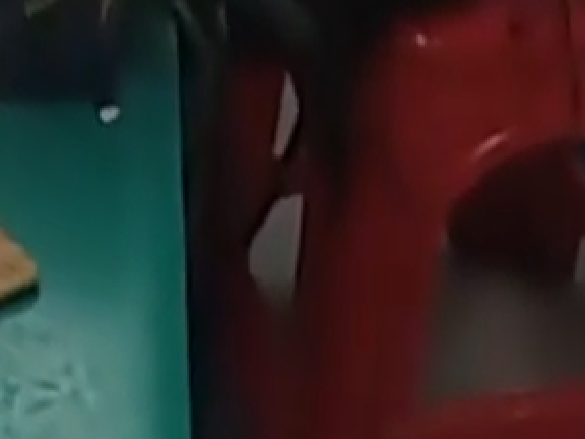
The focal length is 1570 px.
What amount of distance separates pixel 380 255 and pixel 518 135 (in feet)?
0.755

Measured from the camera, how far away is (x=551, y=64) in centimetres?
116.9

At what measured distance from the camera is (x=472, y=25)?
1070 millimetres

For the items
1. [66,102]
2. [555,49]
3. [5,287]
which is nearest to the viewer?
[5,287]

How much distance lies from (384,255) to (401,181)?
4.42 inches

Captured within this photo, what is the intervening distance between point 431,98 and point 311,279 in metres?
0.301

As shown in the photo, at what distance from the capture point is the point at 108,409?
0.391 m

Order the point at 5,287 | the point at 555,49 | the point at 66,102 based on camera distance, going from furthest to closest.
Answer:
the point at 555,49 > the point at 66,102 > the point at 5,287

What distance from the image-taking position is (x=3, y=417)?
38.4 cm

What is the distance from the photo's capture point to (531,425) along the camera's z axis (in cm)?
127.1

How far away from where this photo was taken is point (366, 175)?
4.115ft

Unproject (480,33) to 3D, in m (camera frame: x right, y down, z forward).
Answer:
(0.128, -0.127, 1.078)

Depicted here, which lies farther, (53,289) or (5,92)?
(5,92)

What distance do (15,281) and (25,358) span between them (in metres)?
0.024

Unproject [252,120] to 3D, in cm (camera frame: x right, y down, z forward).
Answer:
(-3.0, -7.4, 117.8)

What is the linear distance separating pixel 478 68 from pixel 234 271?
26.1cm

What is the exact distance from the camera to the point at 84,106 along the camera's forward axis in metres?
0.485

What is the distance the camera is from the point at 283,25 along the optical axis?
105.9 centimetres

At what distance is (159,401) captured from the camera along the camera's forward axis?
0.400 meters

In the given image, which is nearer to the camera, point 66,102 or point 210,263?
point 66,102

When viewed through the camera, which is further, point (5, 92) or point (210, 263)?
point (210, 263)

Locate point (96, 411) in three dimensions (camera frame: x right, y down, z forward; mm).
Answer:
(-49, 48, 390)
